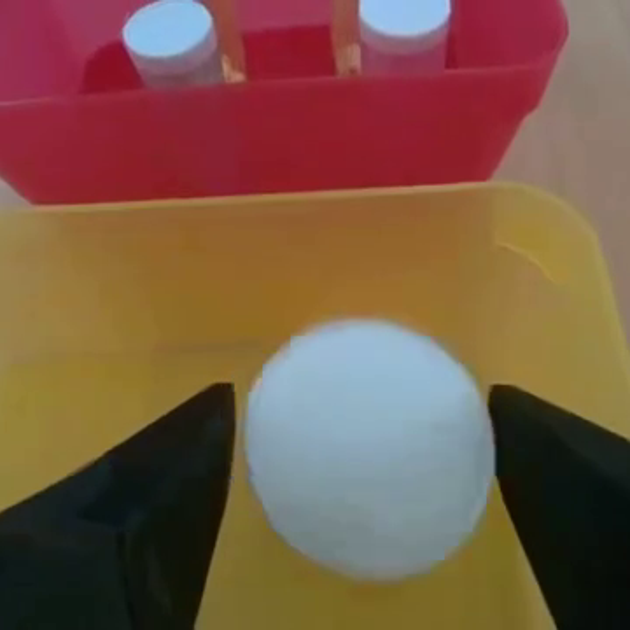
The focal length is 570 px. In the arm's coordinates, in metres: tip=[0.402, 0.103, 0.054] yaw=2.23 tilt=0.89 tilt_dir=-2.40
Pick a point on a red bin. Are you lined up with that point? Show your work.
Red bin: at (231, 144)
Where the gripper would land, going straight down: (370, 408)
Gap right in the image ≈ -0.037 m
Gap up in the image ≈ 0.087 m
Image right, in the arm's axes = (cos(yaw), sin(yaw)) = (cos(2.23), sin(2.23)) = (-0.612, 0.790)
Image up, in the arm's axes = (-sin(yaw), cos(yaw)) = (-0.790, -0.612)
Move = gap right × image right + gap up × image up = -0.037 × (-0.612, 0.790) + 0.087 × (-0.790, -0.612) = (-0.046, -0.082) m
Goal = tip + move = (0.402, 0.103) + (-0.046, -0.082) = (0.356, 0.021) m
Length of the move = √((-0.046)² + (-0.082)²) = 0.094 m
Lined up (within 0.02 m)? 0.094 ≥ 0.02, so no
